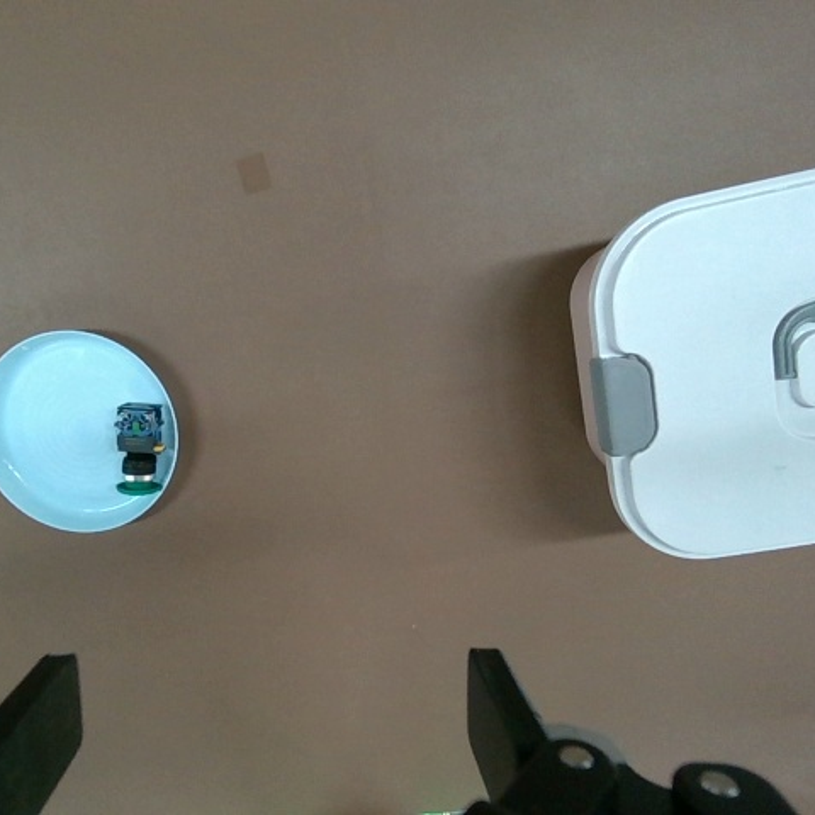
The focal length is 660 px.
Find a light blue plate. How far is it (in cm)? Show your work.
Location: (51, 394)
Edge pixels: (2, 357), (150, 505)
Size in the image = sqrt((150 - 2)^2 + (505 - 357)^2) = 209 px
True size ≈ 18.6 cm
Distance from the camera = focal length * true size / size in the image = 660 * 18.6 / 209 = 58.7 cm
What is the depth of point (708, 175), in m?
0.53
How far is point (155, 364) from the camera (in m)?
0.59
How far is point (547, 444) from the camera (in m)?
0.58
